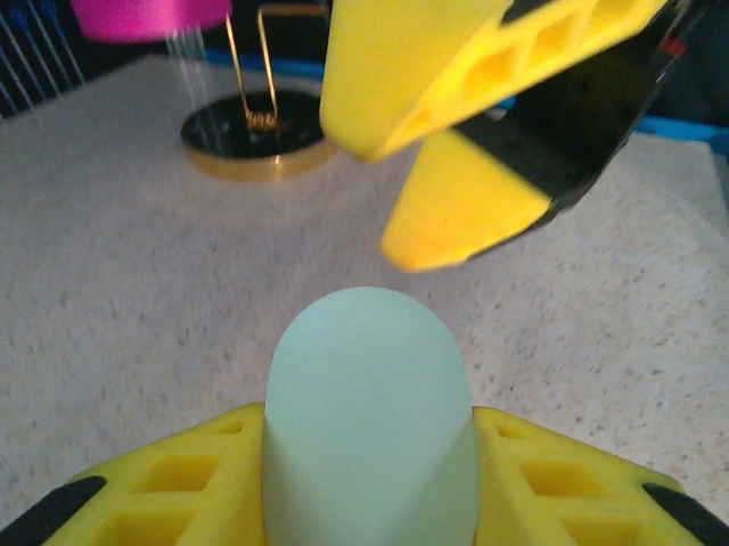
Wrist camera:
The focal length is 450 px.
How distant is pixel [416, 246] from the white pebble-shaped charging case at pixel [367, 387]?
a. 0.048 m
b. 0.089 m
b. 0.089 m
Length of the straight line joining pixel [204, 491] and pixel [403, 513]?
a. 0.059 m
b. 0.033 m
b. 0.033 m
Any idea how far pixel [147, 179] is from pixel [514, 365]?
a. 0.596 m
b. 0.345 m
b. 0.345 m
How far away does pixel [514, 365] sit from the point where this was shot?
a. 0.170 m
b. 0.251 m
b. 0.251 m
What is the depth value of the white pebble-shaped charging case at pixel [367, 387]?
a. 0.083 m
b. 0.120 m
a. 0.083 m
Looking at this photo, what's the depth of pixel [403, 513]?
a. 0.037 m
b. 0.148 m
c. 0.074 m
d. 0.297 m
c. 0.074 m
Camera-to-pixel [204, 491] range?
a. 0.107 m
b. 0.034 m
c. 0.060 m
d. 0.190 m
c. 0.060 m
